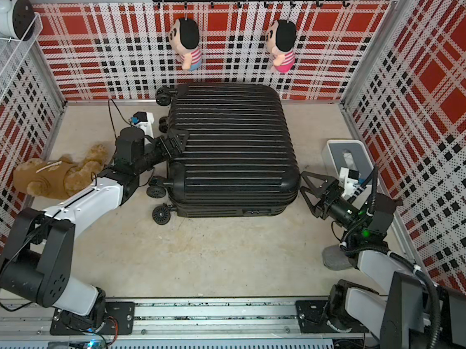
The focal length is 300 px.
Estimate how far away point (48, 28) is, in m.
1.013
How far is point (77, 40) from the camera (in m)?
1.058
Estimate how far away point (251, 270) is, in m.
0.833
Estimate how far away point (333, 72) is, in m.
1.183
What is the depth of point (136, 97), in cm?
128.7
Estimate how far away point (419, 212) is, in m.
0.898
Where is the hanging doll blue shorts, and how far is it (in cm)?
(184, 33), 93.8 cm
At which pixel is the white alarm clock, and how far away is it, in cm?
(15, 16), 78.9 cm
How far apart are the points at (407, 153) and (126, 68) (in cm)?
100.2
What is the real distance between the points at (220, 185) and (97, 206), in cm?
31.2
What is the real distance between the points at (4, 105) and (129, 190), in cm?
54.0
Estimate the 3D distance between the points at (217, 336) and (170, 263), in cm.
20.9
